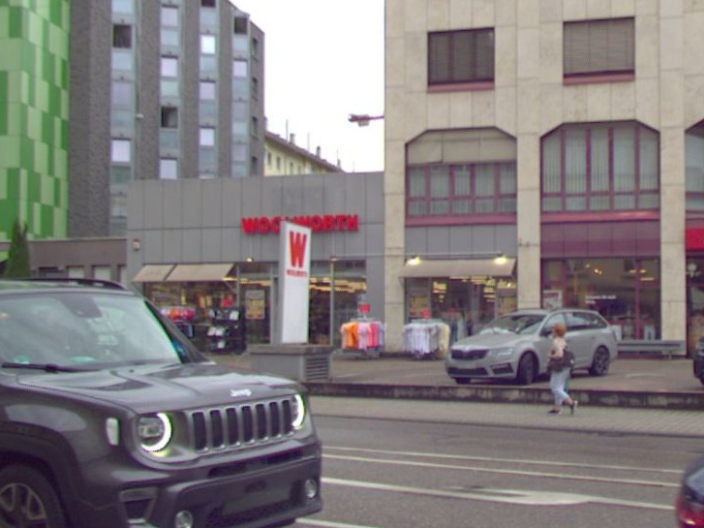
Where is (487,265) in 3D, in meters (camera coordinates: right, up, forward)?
(4.18, -0.05, 29.12)

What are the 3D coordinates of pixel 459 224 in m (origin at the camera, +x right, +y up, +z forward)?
(3.35, 1.18, 29.58)

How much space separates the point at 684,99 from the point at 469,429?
1621 cm

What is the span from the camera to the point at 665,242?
27.2 meters

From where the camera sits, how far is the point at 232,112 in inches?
2475

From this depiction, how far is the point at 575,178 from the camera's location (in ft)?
94.3

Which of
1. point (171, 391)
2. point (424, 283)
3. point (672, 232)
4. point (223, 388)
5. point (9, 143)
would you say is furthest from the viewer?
point (9, 143)

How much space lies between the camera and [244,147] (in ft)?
206

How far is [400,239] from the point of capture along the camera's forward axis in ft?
98.7

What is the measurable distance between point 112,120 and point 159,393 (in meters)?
43.9

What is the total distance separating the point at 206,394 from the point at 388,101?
1017 inches

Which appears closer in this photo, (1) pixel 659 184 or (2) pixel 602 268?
(1) pixel 659 184

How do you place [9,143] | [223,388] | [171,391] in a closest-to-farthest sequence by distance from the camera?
1. [171,391]
2. [223,388]
3. [9,143]

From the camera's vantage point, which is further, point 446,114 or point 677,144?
point 446,114

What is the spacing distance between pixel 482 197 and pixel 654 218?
17.4 ft

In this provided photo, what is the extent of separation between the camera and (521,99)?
29.0m

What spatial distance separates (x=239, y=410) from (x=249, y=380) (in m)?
0.58

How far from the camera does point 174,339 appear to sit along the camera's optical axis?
671 cm

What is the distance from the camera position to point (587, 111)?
92.8ft

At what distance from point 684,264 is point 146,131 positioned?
3205 centimetres

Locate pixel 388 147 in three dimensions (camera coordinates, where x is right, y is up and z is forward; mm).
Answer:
(1228, 3522, 30408)

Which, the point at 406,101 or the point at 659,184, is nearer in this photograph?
the point at 659,184

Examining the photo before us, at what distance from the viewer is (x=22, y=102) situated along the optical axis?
42.3m
